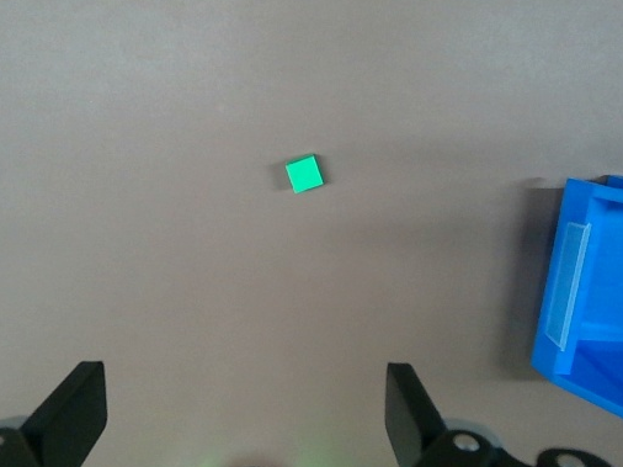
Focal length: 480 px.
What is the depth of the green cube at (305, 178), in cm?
58.2
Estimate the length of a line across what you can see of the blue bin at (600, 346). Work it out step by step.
Physical span ≈ 24.8 cm
Opposite edges: (599, 184), (599, 404)
Span in pixels = 404 − 184 = 220 px
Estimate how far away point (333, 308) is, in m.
0.631
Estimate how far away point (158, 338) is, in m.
0.656
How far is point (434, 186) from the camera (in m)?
0.586
